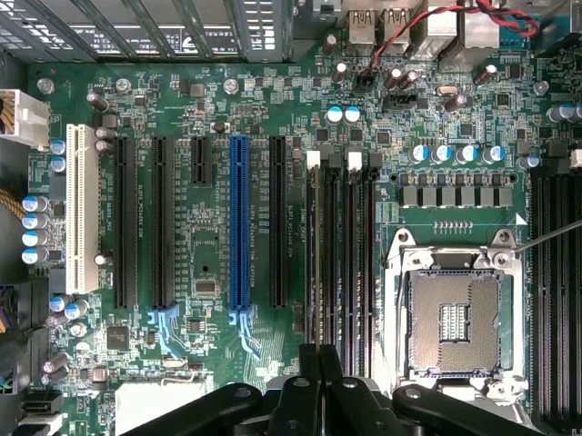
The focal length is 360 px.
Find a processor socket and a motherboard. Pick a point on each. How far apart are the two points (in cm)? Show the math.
Processor socket: pixel (455, 322), depth ≈ 19.5 cm
Motherboard: pixel (205, 245), depth ≈ 19.5 cm
Offset in the image plane ≈ 14.2 cm
Depth offset = 19.5 - 19.5 = 0.0 cm
Distance = sqrt(offset in the image plane^2 + depth offset^2) = sqrt(14.2^2 + 0.0^2) = 14.2 cm
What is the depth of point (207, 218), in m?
0.195
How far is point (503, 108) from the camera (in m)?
0.197
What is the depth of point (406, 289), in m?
0.195
